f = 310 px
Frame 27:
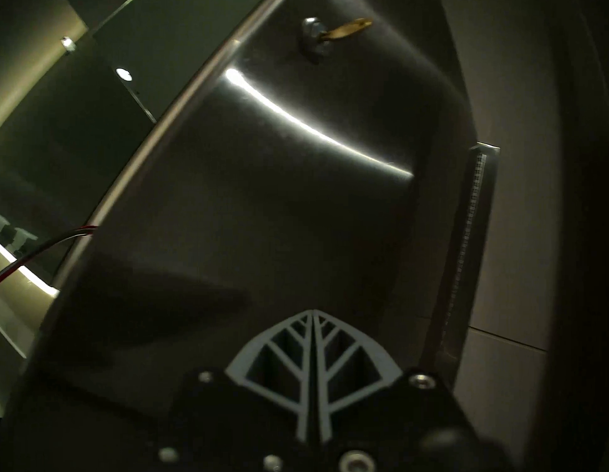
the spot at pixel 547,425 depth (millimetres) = 301
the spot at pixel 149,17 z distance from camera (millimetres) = 817
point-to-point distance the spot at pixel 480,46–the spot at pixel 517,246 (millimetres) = 478
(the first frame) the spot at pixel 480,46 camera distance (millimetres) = 592
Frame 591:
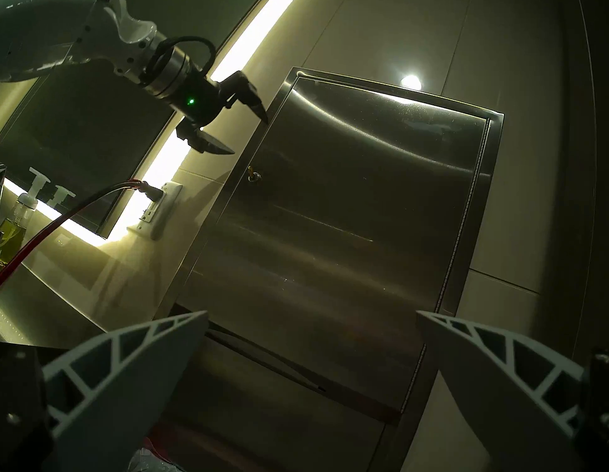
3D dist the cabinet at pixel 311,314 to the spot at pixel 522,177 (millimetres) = 417
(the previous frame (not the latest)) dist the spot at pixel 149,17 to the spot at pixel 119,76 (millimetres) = 276
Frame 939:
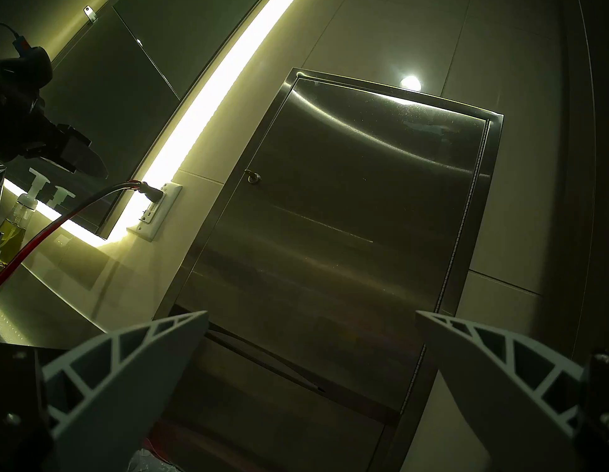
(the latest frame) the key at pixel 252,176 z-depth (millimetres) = 558
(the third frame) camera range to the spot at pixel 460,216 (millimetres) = 462
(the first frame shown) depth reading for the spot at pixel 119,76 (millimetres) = 710
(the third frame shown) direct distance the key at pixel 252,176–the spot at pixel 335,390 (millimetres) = 383
